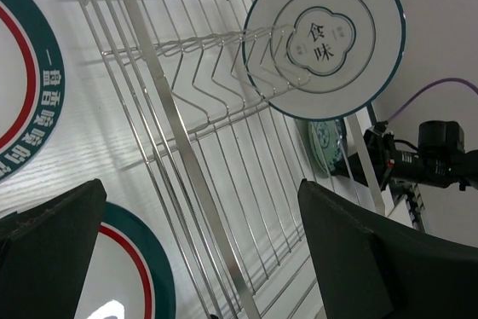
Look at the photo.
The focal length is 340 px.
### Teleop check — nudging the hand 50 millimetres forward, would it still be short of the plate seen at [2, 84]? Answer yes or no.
Yes.

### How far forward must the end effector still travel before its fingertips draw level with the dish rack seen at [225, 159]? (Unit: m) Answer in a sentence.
The fingertips would draw level with the dish rack seen at [225, 159] after a forward move of 0.180 metres.

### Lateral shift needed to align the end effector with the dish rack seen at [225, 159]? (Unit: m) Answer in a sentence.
The left-right offset of the dish rack seen at [225, 159] with respect to the end effector is 0.022 metres to the right.

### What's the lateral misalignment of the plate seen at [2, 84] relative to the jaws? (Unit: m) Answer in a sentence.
The lateral move that lines the hand up with the plate seen at [2, 84] is 0.158 metres to the left.

